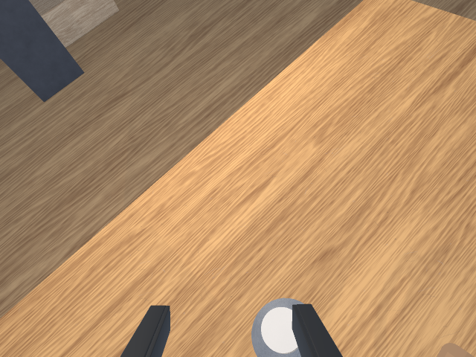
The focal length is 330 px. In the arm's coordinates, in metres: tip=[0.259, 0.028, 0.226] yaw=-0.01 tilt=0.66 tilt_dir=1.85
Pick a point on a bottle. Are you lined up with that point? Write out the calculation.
Bottle: pixel (275, 330)
Spot straight below the gripper: (271, 342)
Gap right in the image ≈ 0.003 m
Gap up in the image ≈ 0.008 m
Image right, in the arm's axes = (cos(yaw), sin(yaw)) = (cos(-0.01), sin(-0.01)) = (1.000, -0.010)
Image up, in the arm's axes = (-sin(yaw), cos(yaw)) = (0.010, 1.000)
Move = gap right · image right + gap up · image up = 0.003 · (1.000, -0.010) + 0.008 · (0.010, 1.000) = (0.003, 0.008) m
New position = tip + move = (0.259, 0.028) + (0.003, 0.008) = (0.262, 0.036) m
Length of the move = √(0.003² + 0.008²) = 0.009 m
Lined up (within 0.02 m)? 0.009 < 0.02, so yes
